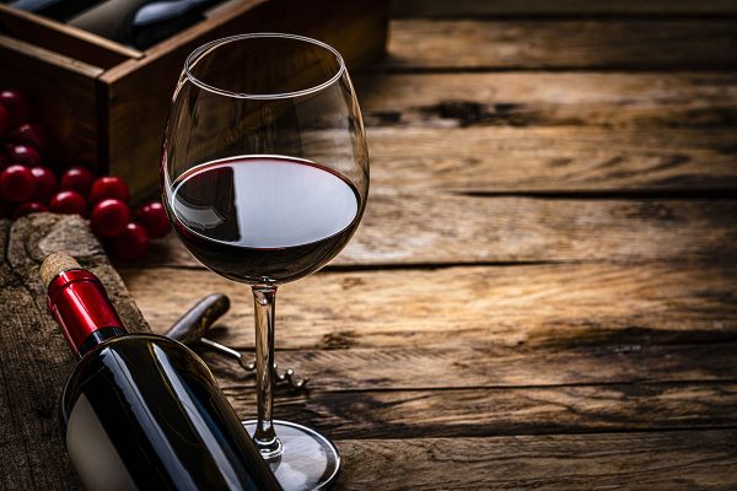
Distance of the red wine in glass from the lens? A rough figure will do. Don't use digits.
eighty-two centimetres
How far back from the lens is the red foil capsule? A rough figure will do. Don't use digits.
eighty-five centimetres
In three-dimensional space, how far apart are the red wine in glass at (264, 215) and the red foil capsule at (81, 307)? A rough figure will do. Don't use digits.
eleven centimetres
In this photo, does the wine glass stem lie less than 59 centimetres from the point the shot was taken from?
no
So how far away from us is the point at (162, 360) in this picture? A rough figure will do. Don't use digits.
eighty-one centimetres
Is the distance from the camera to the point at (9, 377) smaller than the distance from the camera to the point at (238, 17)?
yes
